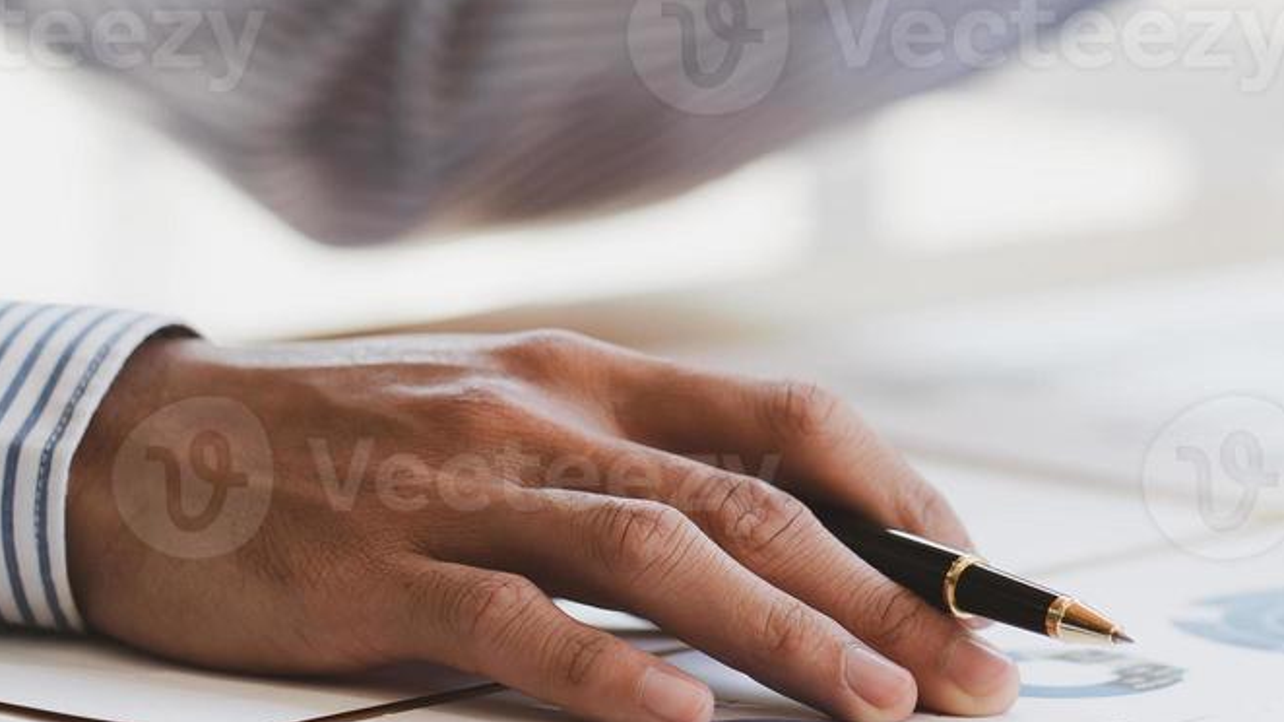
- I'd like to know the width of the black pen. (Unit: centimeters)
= 1.2
